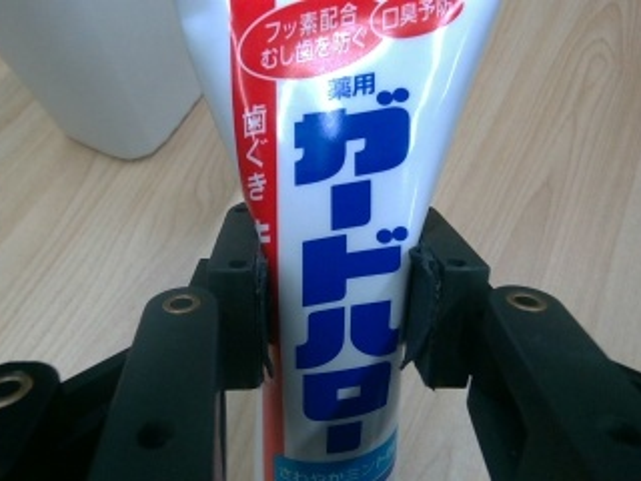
> What's the length of the vector from the bin at pixel column 99, row 69 to the spot at column 533, row 217 (inches)?
8 inches
> What's the straight distance from the spot at column 583, row 371 over to the toothpaste tube at pixel column 345, row 219 (inches)?
2 inches
> At what distance from the camera does the bin at pixel column 99, row 69 appear (inches)?
7 inches
> depth of the toothpaste tube at pixel column 345, row 219
[inches]
3 inches
> What's the distance to the spot at column 299, row 41 from the camera position (inches)?
3 inches
